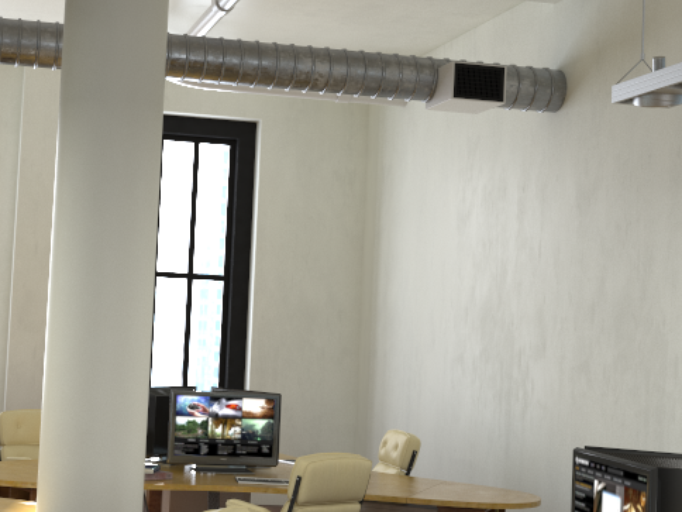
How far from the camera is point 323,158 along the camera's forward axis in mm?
13232

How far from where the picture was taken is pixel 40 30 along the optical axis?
8252mm

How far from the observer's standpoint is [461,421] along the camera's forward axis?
10.8 meters

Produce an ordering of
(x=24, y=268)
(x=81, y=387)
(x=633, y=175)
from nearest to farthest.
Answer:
1. (x=81, y=387)
2. (x=633, y=175)
3. (x=24, y=268)

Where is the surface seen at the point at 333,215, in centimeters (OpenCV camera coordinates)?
(-10, -43, 1323)

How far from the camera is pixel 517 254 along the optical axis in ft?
33.0

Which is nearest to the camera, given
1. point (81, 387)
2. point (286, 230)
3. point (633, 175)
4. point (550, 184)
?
point (81, 387)

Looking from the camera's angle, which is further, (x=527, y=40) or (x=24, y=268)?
(x=24, y=268)

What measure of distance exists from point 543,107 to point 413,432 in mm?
3591

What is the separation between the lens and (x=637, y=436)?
837 cm

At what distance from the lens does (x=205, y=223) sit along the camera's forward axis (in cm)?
2121

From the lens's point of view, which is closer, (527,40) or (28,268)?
(527,40)

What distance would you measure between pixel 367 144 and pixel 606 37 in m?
4.64

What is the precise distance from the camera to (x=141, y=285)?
19.5 feet

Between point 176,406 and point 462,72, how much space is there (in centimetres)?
308

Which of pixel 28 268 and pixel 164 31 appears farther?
pixel 28 268

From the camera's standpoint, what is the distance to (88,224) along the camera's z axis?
19.1ft

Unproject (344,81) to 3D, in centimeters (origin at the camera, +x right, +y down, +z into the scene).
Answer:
(1, -124, 899)

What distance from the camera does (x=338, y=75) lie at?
895 centimetres

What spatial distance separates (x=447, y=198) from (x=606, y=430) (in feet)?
10.7

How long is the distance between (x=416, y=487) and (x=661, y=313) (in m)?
1.93

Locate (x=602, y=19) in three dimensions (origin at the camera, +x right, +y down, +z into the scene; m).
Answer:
(1.78, -1.64, 9.11)

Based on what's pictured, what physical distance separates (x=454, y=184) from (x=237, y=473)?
3797mm
